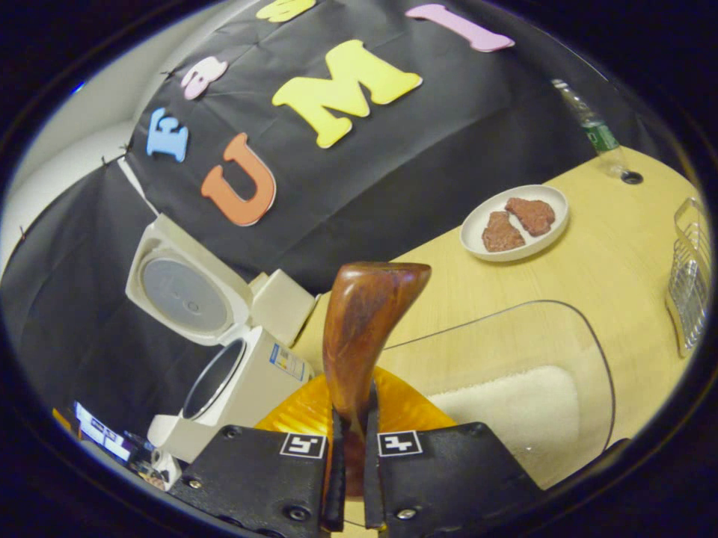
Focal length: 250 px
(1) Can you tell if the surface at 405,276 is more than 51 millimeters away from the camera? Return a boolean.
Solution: true
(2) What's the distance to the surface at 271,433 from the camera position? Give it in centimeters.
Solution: 6.3 centimeters
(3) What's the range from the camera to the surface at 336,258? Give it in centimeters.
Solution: 74.7 centimeters
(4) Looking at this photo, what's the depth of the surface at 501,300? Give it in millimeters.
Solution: 283 millimeters
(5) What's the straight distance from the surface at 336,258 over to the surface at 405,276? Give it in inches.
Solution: 26.5 inches
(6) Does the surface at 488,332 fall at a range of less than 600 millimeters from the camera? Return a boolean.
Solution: true
